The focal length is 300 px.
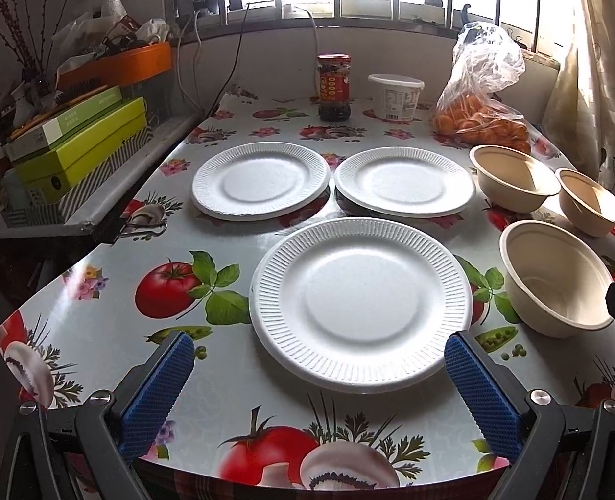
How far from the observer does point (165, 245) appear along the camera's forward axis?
299 mm

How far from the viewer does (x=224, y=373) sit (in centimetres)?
19.4

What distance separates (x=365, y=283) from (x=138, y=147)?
1.836 ft

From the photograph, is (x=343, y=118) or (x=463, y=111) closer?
(x=463, y=111)

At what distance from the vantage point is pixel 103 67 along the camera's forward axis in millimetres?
448

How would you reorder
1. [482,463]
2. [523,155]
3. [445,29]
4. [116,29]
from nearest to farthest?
[482,463] → [523,155] → [116,29] → [445,29]

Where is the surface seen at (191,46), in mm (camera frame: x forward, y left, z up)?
(590, 297, 511)

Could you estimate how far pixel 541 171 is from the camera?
0.31m

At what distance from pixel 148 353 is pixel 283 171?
280 mm

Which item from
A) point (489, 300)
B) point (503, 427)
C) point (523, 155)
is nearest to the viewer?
point (503, 427)

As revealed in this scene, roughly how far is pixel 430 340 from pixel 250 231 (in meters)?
0.20

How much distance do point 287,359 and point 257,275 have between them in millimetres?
82

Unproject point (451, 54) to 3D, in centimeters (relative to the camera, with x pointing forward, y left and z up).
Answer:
(57.6, -35.9, 49.3)

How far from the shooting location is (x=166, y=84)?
2.106 ft

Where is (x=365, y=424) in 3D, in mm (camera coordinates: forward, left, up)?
(162, -35, -109)

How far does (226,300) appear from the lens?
24.4cm

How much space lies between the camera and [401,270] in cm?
25.6

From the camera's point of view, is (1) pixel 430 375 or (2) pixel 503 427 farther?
(1) pixel 430 375

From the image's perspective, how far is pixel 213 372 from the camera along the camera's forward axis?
0.19 m

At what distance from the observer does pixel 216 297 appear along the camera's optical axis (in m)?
0.24

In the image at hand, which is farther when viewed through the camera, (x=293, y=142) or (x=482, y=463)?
(x=293, y=142)

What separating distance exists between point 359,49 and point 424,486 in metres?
0.78

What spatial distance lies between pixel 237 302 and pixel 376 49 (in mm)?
674
